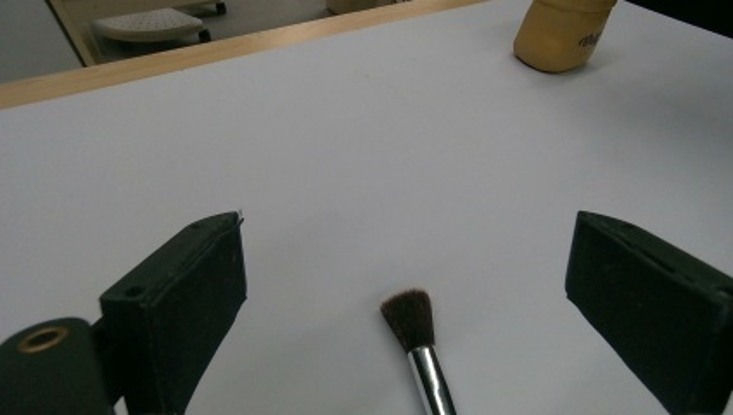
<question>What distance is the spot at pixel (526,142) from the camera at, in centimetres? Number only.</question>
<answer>30.5</answer>
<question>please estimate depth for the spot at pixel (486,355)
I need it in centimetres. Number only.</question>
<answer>18.6</answer>
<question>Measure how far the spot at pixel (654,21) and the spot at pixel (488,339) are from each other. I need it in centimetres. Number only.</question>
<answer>53.9</answer>
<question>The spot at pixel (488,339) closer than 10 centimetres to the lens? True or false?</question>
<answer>false</answer>
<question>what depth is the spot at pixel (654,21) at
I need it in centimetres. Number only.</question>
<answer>49.2</answer>
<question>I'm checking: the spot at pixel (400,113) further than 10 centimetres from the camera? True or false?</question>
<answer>true</answer>
